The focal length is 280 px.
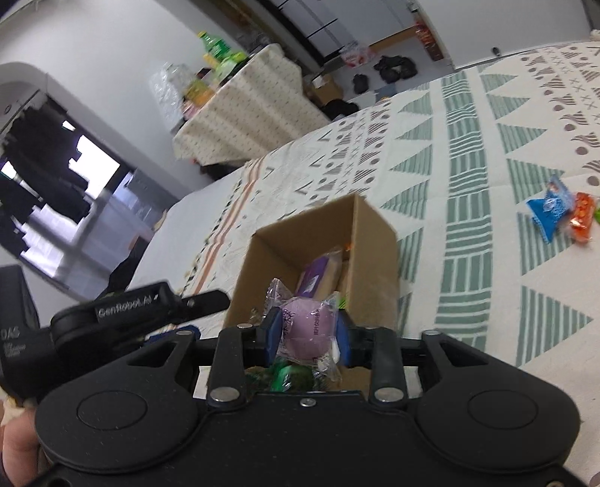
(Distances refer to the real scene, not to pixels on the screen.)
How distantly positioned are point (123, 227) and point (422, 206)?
9.603 ft

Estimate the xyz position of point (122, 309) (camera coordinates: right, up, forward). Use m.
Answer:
(-0.106, -0.036, 0.132)

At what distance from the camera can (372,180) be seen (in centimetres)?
42.3

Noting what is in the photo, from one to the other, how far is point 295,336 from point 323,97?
2.097m

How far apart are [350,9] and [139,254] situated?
3.066 m

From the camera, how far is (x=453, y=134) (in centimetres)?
35.5

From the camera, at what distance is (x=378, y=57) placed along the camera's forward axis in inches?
76.59

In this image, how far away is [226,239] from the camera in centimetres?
67.0

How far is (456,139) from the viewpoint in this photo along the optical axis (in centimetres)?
34.7

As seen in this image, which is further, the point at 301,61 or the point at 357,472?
the point at 301,61

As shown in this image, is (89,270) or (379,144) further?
(89,270)

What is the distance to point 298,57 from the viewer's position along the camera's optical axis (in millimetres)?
2756

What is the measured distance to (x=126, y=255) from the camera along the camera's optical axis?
2.453m

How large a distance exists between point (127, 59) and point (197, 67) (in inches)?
20.65

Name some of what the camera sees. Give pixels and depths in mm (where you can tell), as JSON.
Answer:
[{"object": "round purple snack", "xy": [308, 330], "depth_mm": 128}, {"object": "blue packet", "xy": [549, 208]}, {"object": "orange packet", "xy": [581, 215]}, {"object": "box", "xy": [375, 270], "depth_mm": 238}]

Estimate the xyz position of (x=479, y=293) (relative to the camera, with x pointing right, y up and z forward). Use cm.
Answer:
(15.7, -4.3, 21.8)

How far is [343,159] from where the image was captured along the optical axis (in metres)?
0.534

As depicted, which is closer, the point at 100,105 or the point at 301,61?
the point at 100,105
